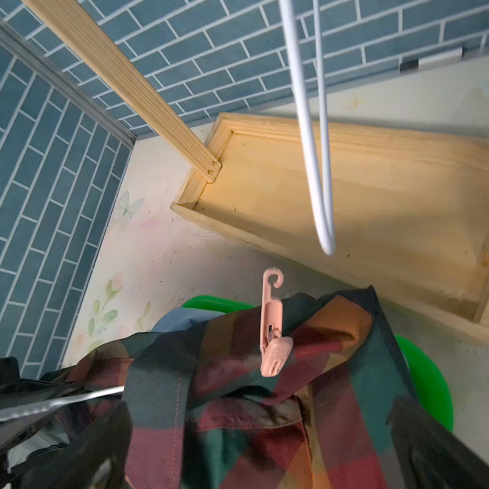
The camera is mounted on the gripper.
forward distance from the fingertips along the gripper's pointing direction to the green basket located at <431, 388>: 5.1 in.
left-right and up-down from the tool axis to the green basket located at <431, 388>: 6.9 in right, then 5.9 in down.
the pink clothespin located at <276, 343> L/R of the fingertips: Right.
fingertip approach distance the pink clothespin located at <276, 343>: 3.0 in.
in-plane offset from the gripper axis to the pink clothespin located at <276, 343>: 0.5 in right, then 1.8 in down.
